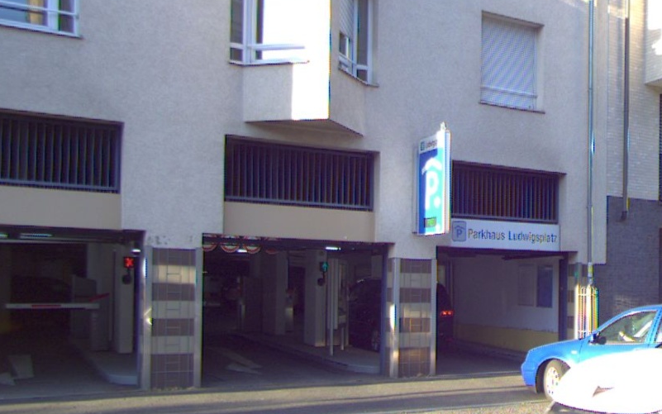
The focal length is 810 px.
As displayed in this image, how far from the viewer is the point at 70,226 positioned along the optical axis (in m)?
12.9

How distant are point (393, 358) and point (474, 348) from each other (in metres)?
4.56

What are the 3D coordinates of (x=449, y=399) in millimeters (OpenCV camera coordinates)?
(1626, 2570, 11118)

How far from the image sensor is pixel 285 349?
17703mm

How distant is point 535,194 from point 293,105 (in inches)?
257

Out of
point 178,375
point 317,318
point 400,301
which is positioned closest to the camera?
point 178,375

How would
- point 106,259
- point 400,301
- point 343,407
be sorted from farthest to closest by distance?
point 106,259 > point 400,301 > point 343,407

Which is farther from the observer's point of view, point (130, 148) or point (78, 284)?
point (78, 284)

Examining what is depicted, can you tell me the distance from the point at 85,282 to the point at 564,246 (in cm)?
1153

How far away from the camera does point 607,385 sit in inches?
199

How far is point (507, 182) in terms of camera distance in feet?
50.7

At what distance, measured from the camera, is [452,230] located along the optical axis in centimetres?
1483

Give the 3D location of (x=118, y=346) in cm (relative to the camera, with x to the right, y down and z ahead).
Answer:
(-405, 267, 1713)

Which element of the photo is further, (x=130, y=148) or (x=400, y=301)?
(x=400, y=301)

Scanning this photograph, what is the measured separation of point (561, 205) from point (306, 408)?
7400 mm

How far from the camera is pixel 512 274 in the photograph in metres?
18.0

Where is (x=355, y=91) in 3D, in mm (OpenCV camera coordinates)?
(469, -1861, 14076)

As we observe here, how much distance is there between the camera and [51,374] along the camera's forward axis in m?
14.0

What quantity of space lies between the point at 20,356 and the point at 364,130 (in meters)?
7.85

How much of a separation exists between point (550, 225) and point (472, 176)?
81.3 inches

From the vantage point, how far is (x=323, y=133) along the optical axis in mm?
13885

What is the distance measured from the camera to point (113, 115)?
12.8 m

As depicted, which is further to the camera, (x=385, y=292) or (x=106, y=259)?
(x=106, y=259)
